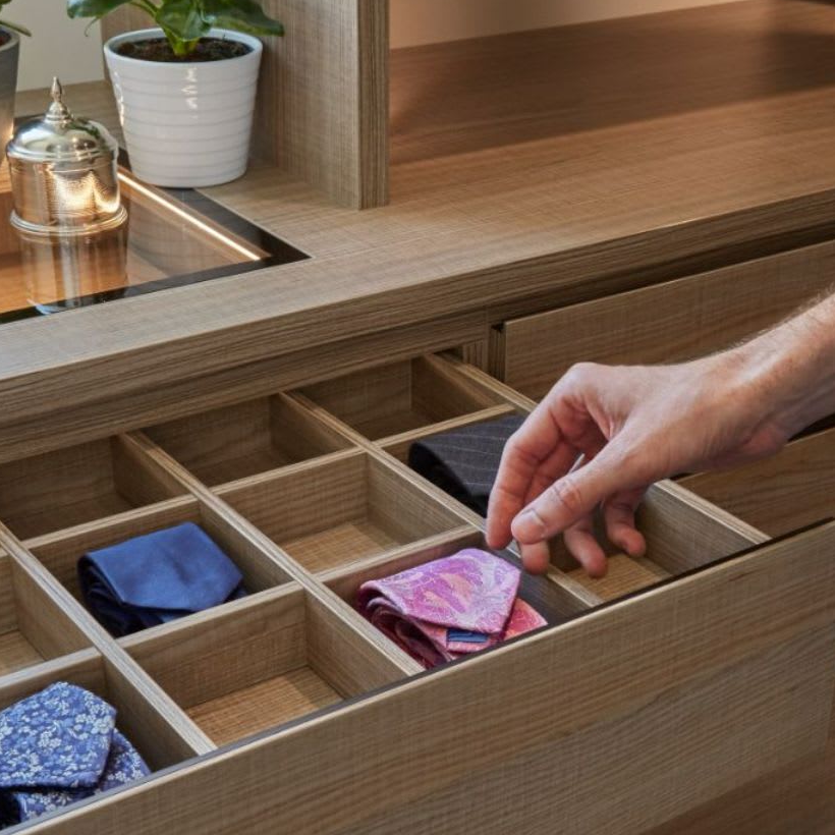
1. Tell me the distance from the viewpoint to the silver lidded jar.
1.67 m.
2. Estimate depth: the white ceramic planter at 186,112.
1.75 m.
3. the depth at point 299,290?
1.60 m.
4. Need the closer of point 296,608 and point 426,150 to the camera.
Point 296,608.
